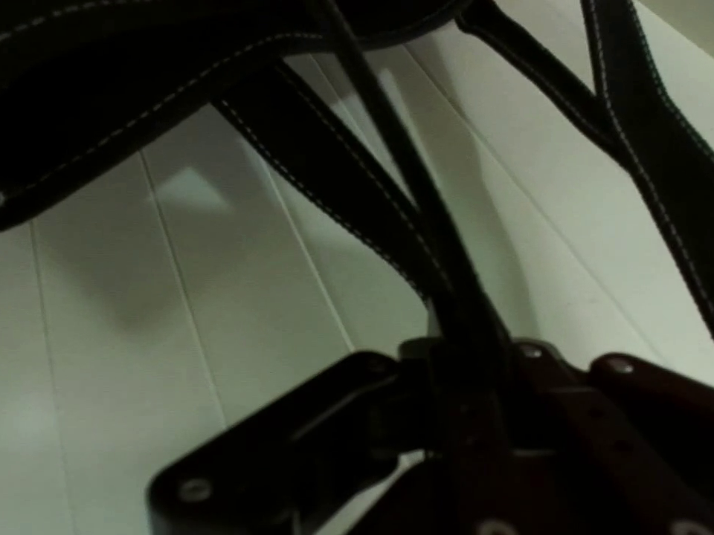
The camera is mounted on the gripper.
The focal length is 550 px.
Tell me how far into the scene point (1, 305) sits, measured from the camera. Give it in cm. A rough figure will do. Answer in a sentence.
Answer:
The camera sees point (1, 305) at a depth of 33 centimeters.
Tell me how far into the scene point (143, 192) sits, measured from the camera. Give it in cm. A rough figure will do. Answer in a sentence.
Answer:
The camera sees point (143, 192) at a depth of 38 centimeters.
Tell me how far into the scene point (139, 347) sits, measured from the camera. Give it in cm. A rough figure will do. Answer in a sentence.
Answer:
The camera sees point (139, 347) at a depth of 32 centimeters.
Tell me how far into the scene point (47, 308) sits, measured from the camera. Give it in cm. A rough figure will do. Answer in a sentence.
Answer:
The camera sees point (47, 308) at a depth of 33 centimeters.
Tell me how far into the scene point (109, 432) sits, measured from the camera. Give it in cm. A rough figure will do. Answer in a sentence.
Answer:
The camera sees point (109, 432) at a depth of 29 centimeters.
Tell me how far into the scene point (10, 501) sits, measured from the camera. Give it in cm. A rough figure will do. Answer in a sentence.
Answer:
The camera sees point (10, 501) at a depth of 27 centimeters.
